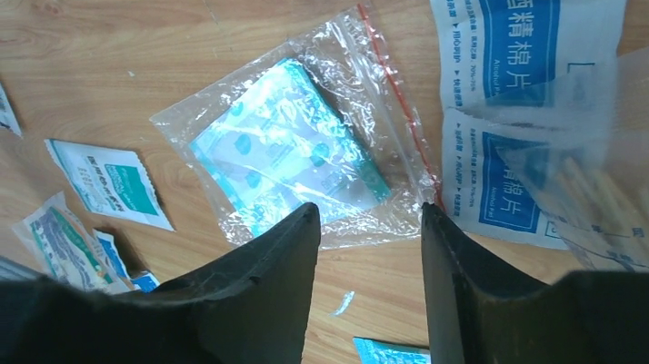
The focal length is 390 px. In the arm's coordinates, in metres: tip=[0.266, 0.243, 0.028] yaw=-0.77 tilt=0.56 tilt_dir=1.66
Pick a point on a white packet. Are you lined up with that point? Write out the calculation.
White packet: at (528, 14)
Spot straight below the gripper: (379, 196)
Error right in the image ~ 0.046 m
Error up in the image ~ 0.073 m
Image right, in the arm's axes = (cos(yaw), sin(yaw)) = (cos(-0.77), sin(-0.77)) = (0.718, -0.696)
Image up, in the arm's axes = (-sin(yaw), cos(yaw)) = (0.696, 0.718)
Move = error right * image right + error up * image up = 0.046 * (0.718, -0.696) + 0.073 * (0.696, 0.718) = (0.084, 0.020) m
Goal = tip + move = (0.266, 0.243) + (0.084, 0.020) = (0.350, 0.263) m
Length of the move = sqrt(0.084**2 + 0.020**2) = 0.086 m
Lined up (within 0.02 m)? 0.086 >= 0.02, so no
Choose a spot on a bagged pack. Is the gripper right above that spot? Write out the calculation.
Bagged pack: at (298, 133)
Spot straight below the gripper: (379, 196)
Error right in the image ~ -0.034 m
Error up in the image ~ 0.024 m
Image right, in the arm's axes = (cos(yaw), sin(yaw)) = (cos(-0.77), sin(-0.77)) = (0.718, -0.696)
Image up, in the arm's axes = (-sin(yaw), cos(yaw)) = (0.696, 0.718)
Move = error right * image right + error up * image up = -0.034 * (0.718, -0.696) + 0.024 * (0.696, 0.718) = (-0.008, 0.041) m
Goal = tip + move = (0.266, 0.243) + (-0.008, 0.041) = (0.258, 0.284) m
Length of the move = sqrt((-0.008)**2 + 0.041**2) = 0.042 m
Lined up (within 0.02 m)? 0.042 >= 0.02, so no
